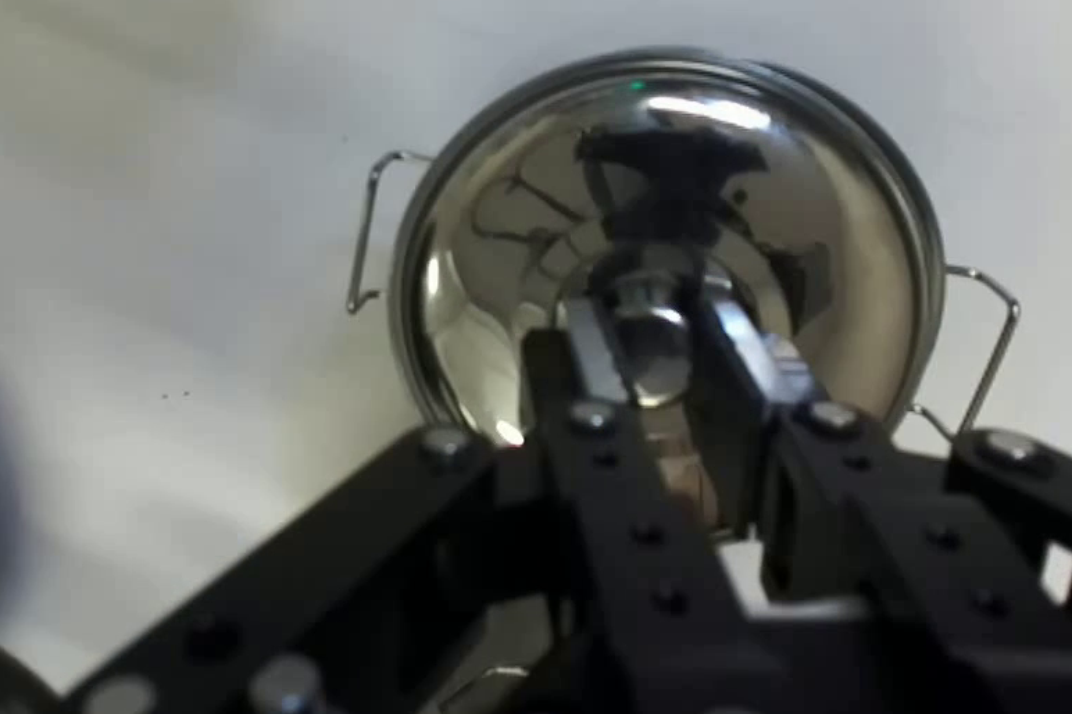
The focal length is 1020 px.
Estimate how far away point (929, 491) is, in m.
0.111
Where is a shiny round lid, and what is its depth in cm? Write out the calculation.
Position in the image: (665, 167)
Opposite edges: (395, 258), (935, 224)
Size in the image = sqrt((935 - 395)^2 + (258 - 224)^2) = 541 px
Actual size: about 9.6 cm
Depth = focal length * actual size / size in the image = 1020 * 9.6 / 541 = 18.1 cm
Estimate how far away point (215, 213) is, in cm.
24.2
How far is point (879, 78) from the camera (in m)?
0.214
